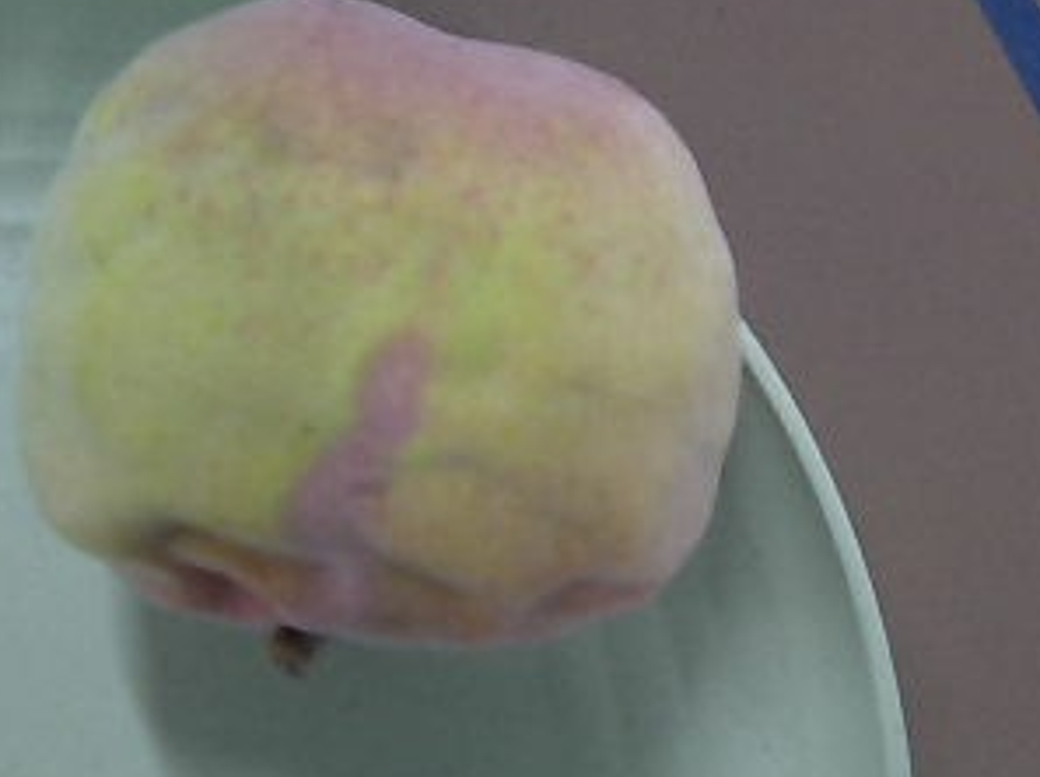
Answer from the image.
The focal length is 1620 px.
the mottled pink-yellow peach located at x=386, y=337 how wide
It's about 0.075 meters across.
